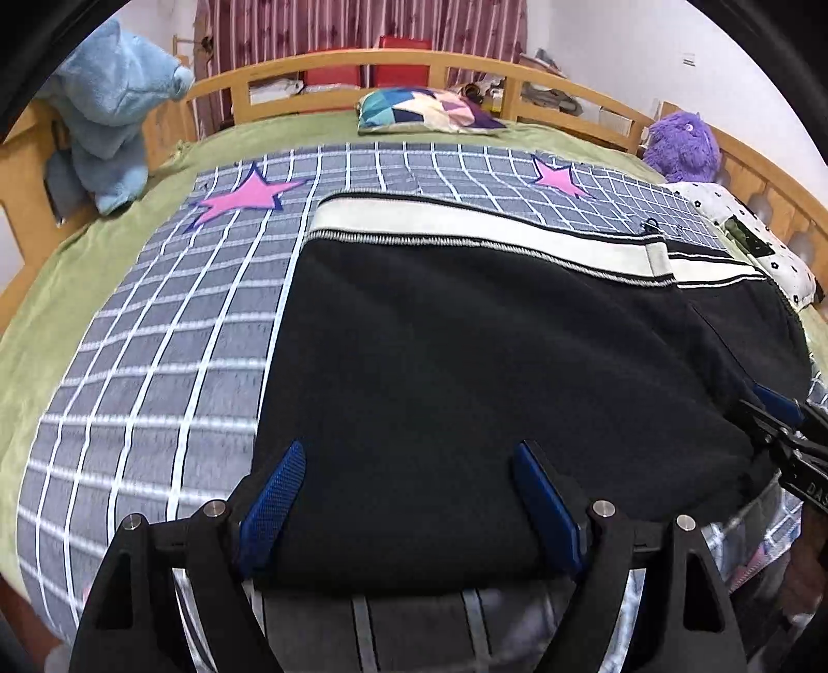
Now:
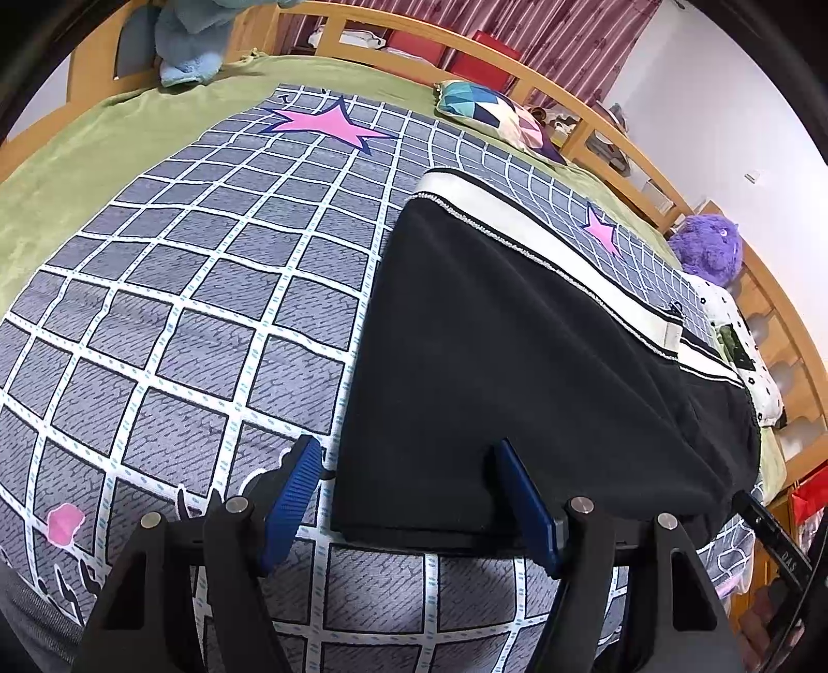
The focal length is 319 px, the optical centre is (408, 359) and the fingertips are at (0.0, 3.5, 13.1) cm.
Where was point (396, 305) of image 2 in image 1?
[294, 363]
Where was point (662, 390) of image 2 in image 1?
[660, 327]
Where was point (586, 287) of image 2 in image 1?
[525, 248]
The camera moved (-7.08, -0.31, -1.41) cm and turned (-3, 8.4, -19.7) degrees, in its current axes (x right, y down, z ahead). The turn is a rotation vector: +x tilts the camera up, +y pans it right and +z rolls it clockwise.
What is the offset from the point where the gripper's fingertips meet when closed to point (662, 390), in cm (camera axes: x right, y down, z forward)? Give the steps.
In image 1: (660, 327)
Lens distortion: too large to triangulate
Depth ≈ 20.9 cm
Right of the camera ≈ 21.8 cm
Down from the camera ≈ 2.6 cm
From the fingertips = (right, down, depth) − fingertips = (21.8, 2.6, 20.9) − (0.0, 3.5, 13.1) = (21.8, -0.9, 7.8) cm
Would closing now pinch that exact spot? no
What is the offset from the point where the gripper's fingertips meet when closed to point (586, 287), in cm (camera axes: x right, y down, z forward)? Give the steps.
In image 1: (525, 248)
Lens distortion: too large to triangulate
Depth ≈ 22.5 cm
Right of the camera ≈ 14.4 cm
Down from the camera ≈ -5.9 cm
From the fingertips = (right, down, depth) − fingertips = (14.4, -5.9, 22.5) − (0.0, 3.5, 13.1) = (14.4, -9.4, 9.4) cm
Would closing now pinch that exact spot? no
